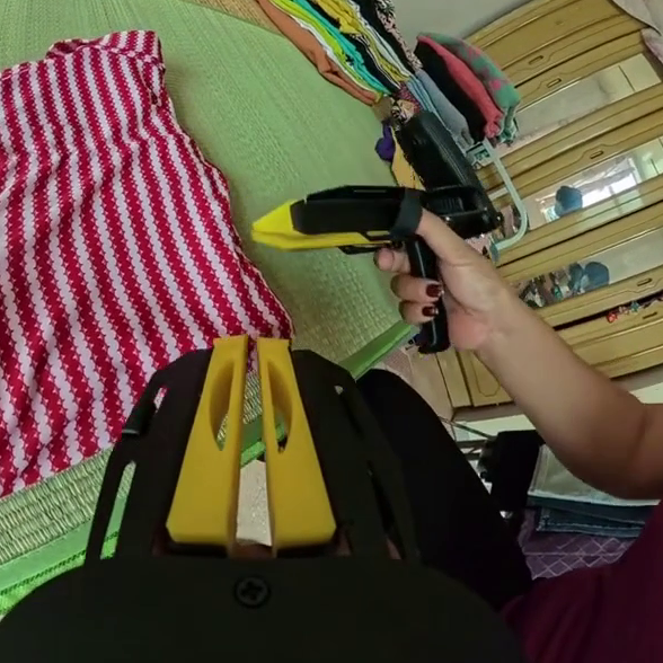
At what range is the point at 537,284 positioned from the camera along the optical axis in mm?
1865

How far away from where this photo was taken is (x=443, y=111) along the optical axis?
1.24m

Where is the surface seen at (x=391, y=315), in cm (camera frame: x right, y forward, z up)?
(9.4, 49.7, 2.6)

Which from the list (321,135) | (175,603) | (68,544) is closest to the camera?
(175,603)

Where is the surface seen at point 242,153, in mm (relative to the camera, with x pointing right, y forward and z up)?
(-108, 385, 243)

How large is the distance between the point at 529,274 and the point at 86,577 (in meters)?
2.23

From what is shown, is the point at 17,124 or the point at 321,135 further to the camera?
the point at 321,135

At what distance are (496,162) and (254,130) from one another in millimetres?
1727

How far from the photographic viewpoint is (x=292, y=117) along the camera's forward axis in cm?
53.0

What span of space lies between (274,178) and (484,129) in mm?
1441

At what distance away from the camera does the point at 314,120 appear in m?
0.60

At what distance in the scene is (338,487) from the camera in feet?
0.23

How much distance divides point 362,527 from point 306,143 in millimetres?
604

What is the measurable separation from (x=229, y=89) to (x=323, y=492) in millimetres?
577

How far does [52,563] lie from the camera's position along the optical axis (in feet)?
0.35

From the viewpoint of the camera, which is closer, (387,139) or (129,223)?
(129,223)

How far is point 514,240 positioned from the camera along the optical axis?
163.9cm

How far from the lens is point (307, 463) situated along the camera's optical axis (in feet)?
0.25

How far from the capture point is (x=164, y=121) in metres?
0.26

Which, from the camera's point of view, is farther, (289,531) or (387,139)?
(387,139)

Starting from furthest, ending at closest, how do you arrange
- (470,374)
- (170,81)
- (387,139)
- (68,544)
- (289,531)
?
1. (470,374)
2. (387,139)
3. (170,81)
4. (68,544)
5. (289,531)

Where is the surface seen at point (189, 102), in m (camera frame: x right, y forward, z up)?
(-0.172, 0.343, 0.321)

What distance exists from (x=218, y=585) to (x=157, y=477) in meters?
0.03
